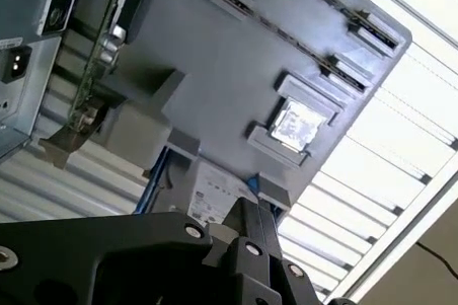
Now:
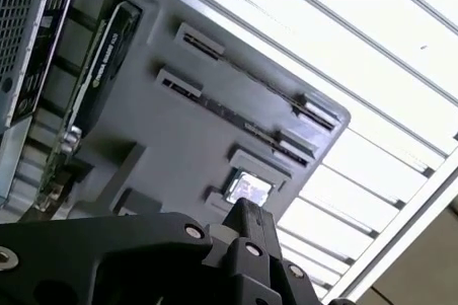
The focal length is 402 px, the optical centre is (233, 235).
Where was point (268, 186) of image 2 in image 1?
[317, 119]
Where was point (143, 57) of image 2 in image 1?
out of view
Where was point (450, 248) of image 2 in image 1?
out of view
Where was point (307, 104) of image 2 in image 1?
[370, 17]
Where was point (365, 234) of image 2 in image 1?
[416, 179]
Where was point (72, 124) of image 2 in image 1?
[115, 23]
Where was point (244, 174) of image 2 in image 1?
[293, 105]
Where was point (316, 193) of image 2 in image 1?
[366, 130]
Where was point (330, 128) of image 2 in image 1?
[392, 47]
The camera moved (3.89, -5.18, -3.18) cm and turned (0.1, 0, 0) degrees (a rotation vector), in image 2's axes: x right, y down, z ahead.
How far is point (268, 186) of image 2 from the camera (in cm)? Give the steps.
Same point in image 1: (317, 119)
Lens distortion: small
Without the rotation = (317, 119) rotated by (-0.1, 0, 0) degrees = (317, 120)
Shift in y = 120 - 186 = -66 px
Pixels from centre = 120 - 235 = -115 px
Depth = (focal length · move down - pixels from centre · move ahead) / shift = (402 · (-5.18) - (-115) · (-3.18)) / (-66) = (-2082.36 - 365.7) / (-66) = -2448.06 / (-66) = 37.1 cm
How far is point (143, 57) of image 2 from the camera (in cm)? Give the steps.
Same point in image 1: out of view, so can't triangulate
Estimated depth ≈ 31.7 cm
